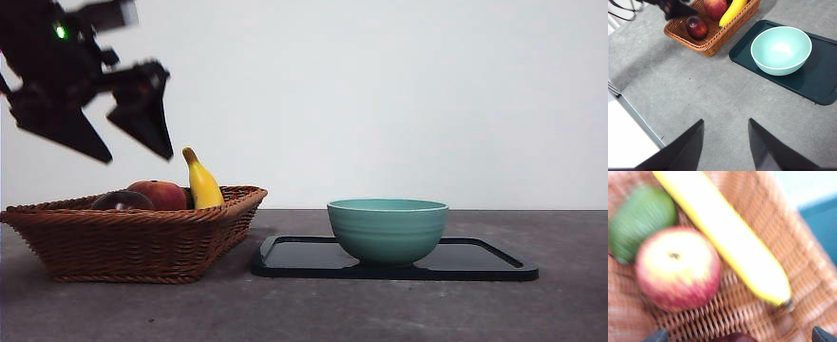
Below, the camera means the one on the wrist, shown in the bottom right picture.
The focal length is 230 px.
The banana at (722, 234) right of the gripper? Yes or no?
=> no
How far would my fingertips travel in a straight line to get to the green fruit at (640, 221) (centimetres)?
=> 14.9 cm
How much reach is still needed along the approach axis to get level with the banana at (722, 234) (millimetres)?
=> 110 mm
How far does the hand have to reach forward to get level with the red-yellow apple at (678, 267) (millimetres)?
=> 61 mm
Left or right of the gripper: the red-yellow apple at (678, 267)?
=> left
